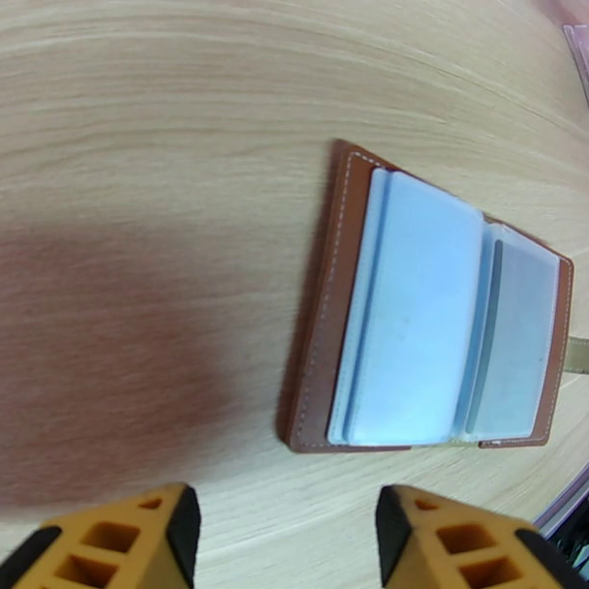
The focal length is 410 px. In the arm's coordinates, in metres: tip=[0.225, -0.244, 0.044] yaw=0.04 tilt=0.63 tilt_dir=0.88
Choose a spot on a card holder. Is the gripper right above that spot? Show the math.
Card holder: at (420, 344)
Where the gripper would land: (236, 451)
Error right in the image ≈ 0.063 m
Error up in the image ≈ 0.032 m
Image right, in the arm's axes = (cos(yaw), sin(yaw)) = (cos(0.04), sin(0.04)) = (0.999, 0.040)
Image up, in the arm's axes = (-sin(yaw), cos(yaw)) = (-0.040, 0.999)
Move = error right · image right + error up · image up = 0.063 · (0.999, 0.040) + 0.032 · (-0.040, 0.999) = (0.062, 0.034) m
Target = tip + move = (0.225, -0.244) + (0.062, 0.034) = (0.287, -0.210) m
Distance to move = √(0.062² + 0.034²) = 0.071 m
Lined up (within 0.02 m)? 0.071 ≥ 0.02, so no
